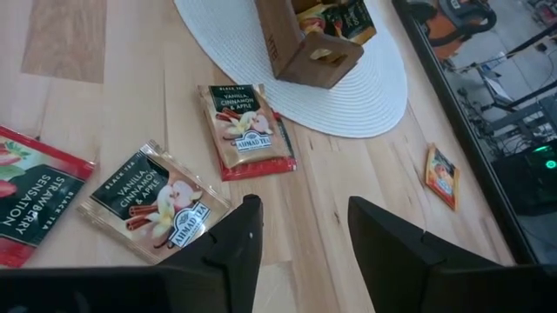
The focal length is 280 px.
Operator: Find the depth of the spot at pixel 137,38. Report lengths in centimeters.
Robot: 23.8 cm, roughly.
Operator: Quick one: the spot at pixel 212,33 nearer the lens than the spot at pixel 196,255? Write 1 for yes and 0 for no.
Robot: 0
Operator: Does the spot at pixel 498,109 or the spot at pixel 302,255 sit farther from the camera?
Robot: The spot at pixel 498,109, by depth.
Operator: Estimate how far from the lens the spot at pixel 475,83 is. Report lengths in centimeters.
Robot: About 297.6 cm from the camera.
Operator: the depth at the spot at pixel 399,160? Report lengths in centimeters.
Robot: 35.1 cm.
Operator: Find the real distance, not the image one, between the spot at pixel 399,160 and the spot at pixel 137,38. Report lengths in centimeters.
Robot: Best guess: 31.1 cm.
